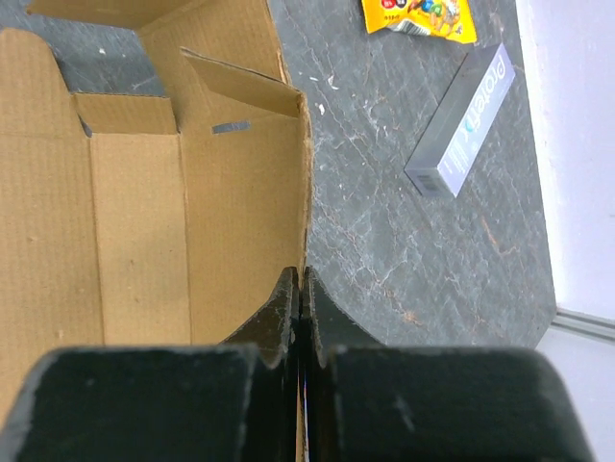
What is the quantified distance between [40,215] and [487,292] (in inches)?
19.26

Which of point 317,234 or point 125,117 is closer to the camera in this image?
point 125,117

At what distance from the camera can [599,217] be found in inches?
21.63

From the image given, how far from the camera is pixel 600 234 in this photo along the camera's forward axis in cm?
56.2

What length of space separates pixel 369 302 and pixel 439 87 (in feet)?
0.76

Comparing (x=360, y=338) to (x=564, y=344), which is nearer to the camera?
(x=360, y=338)

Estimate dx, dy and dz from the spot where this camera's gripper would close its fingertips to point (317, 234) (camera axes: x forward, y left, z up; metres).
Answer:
(0.159, -0.012, 0.016)

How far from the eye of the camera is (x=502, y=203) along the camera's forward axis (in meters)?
0.49

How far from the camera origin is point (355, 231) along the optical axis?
334 mm

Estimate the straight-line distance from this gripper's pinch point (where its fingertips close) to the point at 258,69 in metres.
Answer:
0.08

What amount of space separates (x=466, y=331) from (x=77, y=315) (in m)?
0.43

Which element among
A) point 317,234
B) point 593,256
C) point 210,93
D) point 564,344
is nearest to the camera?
point 210,93

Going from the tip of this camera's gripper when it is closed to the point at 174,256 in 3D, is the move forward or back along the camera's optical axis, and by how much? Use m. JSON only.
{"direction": "forward", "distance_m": 0.074}

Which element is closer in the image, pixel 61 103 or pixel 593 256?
pixel 61 103

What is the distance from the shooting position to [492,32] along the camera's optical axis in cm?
43.6

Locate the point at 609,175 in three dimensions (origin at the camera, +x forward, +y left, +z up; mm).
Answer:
(511, -418, 77)

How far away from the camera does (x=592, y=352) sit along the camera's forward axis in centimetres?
60.5

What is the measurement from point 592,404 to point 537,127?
1.334ft

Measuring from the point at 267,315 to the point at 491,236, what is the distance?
0.46 m

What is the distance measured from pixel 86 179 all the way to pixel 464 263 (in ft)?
1.32

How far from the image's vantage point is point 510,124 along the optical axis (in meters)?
0.48

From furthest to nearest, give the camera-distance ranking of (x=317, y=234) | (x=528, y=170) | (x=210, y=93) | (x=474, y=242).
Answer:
(x=528, y=170)
(x=474, y=242)
(x=317, y=234)
(x=210, y=93)

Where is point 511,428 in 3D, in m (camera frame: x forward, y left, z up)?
(0.030, -0.017, -0.016)

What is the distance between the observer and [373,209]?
345mm

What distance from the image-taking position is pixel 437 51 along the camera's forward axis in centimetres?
37.9

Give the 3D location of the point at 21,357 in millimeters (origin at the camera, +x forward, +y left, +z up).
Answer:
(187, 143, -63)

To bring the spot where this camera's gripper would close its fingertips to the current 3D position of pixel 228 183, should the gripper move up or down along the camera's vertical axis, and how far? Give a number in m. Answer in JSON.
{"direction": "up", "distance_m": 0.043}
